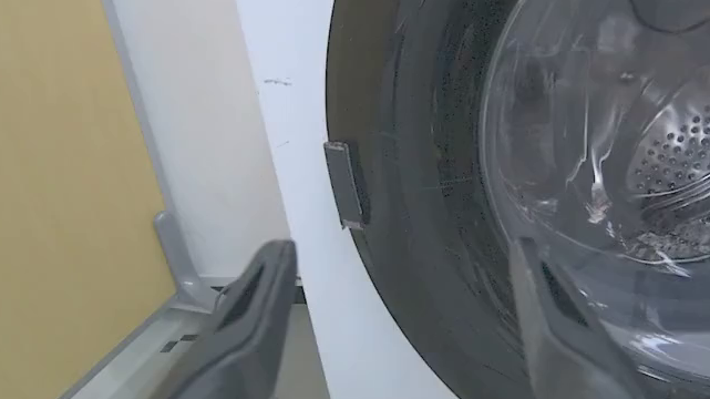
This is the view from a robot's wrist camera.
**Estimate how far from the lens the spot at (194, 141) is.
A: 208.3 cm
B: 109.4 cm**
B: 109.4 cm

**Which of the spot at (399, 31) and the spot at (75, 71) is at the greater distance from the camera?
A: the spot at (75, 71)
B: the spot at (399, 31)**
A: the spot at (75, 71)

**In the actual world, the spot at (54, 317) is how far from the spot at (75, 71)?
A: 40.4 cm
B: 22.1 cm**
A: 40.4 cm

